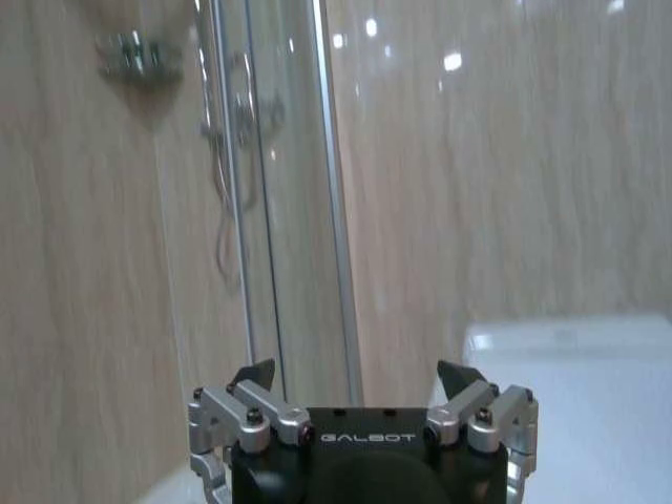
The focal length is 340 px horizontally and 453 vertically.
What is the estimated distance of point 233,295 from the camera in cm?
130.0

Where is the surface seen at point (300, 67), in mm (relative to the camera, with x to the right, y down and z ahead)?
(-127, -477, 1137)

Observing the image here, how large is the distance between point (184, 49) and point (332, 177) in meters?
0.774

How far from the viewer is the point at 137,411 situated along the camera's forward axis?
1.309m

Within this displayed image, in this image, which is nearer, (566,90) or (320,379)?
(566,90)

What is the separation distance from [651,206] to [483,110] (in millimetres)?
411

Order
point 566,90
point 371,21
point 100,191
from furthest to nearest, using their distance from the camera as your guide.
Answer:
point 100,191 > point 371,21 > point 566,90

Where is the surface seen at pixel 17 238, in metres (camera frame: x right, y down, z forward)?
(-0.962, -0.044, 1.018)

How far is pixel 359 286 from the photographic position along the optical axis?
110.1cm

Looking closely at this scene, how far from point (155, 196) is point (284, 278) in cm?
66.6

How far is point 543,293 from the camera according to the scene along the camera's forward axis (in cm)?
87.8

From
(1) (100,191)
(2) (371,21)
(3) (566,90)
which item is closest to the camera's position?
(3) (566,90)

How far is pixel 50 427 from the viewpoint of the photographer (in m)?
1.065

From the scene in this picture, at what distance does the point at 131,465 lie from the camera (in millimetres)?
1282

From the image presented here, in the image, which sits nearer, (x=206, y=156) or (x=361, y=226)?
(x=361, y=226)

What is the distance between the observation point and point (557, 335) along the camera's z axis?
69.9 centimetres

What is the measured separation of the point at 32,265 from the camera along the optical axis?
104.6cm

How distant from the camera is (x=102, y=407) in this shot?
1207 millimetres

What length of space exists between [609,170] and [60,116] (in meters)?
1.623

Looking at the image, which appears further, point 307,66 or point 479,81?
point 307,66

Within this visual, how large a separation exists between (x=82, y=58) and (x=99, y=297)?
0.643m

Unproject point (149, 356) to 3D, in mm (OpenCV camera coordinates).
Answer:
(-761, 295, 1367)

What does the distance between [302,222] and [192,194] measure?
519 millimetres
